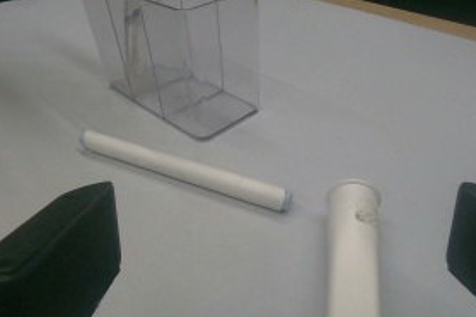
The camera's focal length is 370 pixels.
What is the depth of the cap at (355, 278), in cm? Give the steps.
Real span ≈ 1.9 cm
Edges: (328, 278), (377, 278)
Span in the image = 377 - 328 = 49 px
Distance from the camera = focal length × real span / span in the image = 370 × 1.9 / 49 = 14.3 cm
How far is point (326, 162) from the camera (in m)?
0.232
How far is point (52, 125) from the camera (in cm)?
27.2
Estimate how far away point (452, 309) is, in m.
0.155
